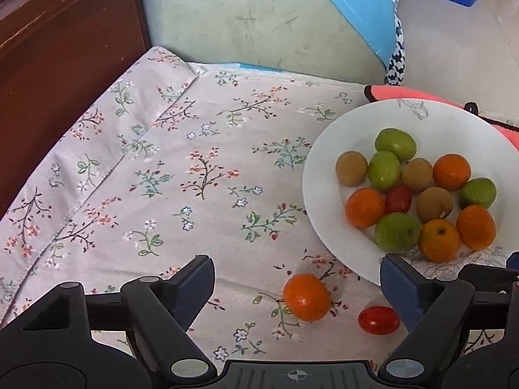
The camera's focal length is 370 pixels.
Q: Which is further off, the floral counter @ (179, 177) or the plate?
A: the floral counter
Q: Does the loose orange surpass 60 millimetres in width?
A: no
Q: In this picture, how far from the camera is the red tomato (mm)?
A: roughly 217 millimetres
